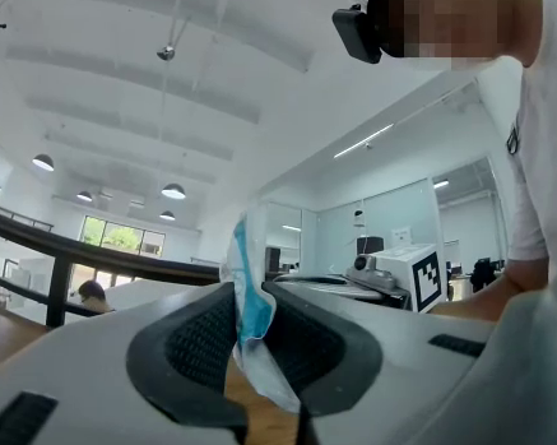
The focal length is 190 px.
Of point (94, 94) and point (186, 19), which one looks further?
point (94, 94)

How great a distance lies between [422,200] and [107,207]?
983.4 centimetres

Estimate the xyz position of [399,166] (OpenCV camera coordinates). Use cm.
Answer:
(247.3, -105.1, 354.2)

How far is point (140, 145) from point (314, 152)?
5122mm

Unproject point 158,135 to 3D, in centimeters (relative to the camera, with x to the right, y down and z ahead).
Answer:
(-313.2, -224.2, 411.4)

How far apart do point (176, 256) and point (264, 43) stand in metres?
7.377

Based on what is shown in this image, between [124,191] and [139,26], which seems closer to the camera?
[139,26]

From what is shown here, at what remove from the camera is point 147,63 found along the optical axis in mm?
2253

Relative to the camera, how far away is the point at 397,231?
11.991 feet

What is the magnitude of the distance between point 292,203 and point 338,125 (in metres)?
3.285

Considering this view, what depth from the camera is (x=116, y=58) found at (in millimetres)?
1944

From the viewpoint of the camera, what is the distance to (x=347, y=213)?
15.454 feet

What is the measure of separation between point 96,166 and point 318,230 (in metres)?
7.883

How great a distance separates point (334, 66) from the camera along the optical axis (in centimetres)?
205.5

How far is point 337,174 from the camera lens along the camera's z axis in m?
4.820

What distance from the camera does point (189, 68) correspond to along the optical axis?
249.5cm

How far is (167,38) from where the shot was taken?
74.14 inches

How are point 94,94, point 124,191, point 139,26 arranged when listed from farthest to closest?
point 124,191 → point 94,94 → point 139,26

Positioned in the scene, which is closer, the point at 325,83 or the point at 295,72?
the point at 325,83

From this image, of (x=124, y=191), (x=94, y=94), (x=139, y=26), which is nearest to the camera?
(x=139, y=26)

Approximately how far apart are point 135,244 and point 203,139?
16.799ft

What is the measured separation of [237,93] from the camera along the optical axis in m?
3.177

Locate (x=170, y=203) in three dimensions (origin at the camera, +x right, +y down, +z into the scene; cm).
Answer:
(-423.9, -67.1, 679.4)
